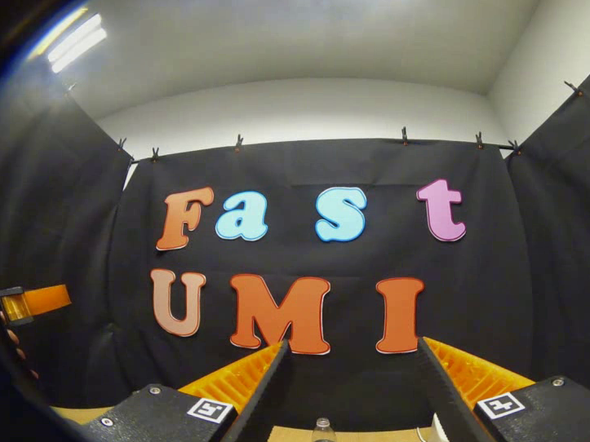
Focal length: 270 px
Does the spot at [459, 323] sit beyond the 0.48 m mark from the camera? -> Yes.
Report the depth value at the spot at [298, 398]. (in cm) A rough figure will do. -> 74 cm.
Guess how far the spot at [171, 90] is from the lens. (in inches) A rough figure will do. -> 94 in.
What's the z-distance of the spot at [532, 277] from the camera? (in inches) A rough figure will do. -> 25 in.
